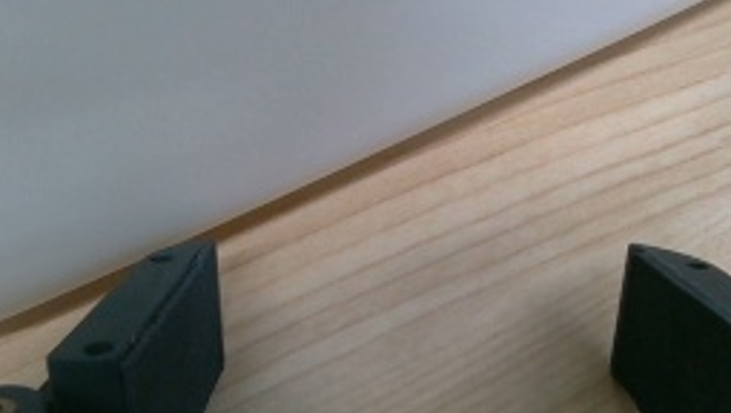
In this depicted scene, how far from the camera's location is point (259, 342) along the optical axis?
0.353ft

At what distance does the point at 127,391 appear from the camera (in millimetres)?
60

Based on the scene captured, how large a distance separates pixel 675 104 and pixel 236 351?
0.107 m

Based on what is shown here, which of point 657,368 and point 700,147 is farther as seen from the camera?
point 700,147

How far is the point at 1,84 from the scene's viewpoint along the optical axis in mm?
72

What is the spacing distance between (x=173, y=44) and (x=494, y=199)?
0.231 feet

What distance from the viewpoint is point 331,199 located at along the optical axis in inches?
4.91

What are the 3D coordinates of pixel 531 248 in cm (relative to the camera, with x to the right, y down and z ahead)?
(3.2, 0.8, 11.8)

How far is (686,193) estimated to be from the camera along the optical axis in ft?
0.413

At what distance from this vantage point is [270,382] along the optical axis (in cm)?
10.4

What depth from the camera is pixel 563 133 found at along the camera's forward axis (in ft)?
0.441

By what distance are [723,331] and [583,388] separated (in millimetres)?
38

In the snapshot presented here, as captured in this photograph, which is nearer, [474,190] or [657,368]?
[657,368]

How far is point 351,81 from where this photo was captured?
9.9 centimetres

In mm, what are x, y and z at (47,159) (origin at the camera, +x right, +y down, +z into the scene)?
(-42, -6, 82)

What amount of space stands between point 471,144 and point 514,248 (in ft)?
0.085

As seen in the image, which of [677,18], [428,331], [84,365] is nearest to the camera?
[84,365]

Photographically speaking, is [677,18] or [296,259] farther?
[677,18]

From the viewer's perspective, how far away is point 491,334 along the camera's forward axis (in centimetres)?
10.9

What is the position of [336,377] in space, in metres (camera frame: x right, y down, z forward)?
(-0.005, 0.029, 0.104)

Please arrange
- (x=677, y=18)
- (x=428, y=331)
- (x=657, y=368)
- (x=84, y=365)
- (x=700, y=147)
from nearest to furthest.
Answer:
(x=84, y=365), (x=657, y=368), (x=428, y=331), (x=700, y=147), (x=677, y=18)

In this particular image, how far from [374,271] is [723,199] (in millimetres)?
72
